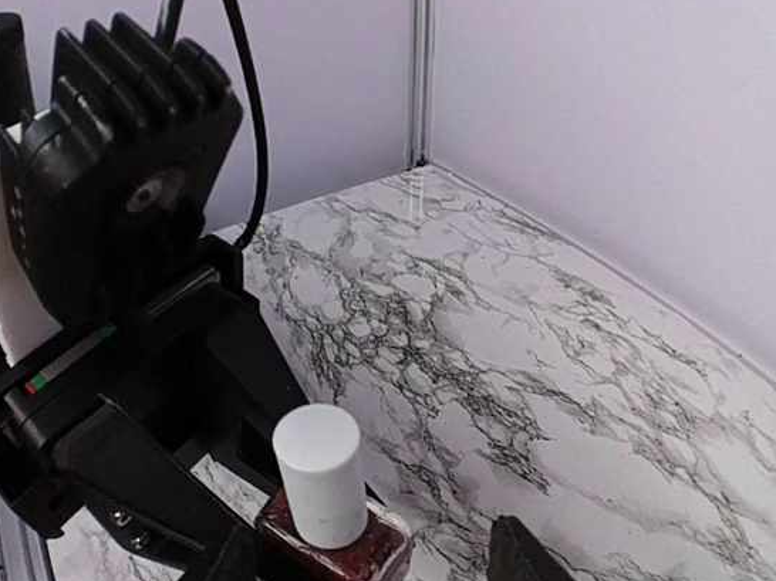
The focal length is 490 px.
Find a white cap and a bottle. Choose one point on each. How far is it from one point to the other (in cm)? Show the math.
White cap: at (316, 438), depth ≈ 8.3 cm
Bottle: at (347, 537), depth ≈ 9.3 cm
Gap across the image ≈ 2.5 cm
Depth gap = 9.3 − 8.3 = 1.0 cm
Straight-line distance = √(gap across the image² + depth gap²) = √(2.5² + 1.0²) = 2.7 cm
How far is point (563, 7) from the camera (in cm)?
54.1
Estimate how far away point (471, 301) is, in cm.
55.4
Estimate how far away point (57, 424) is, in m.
0.092
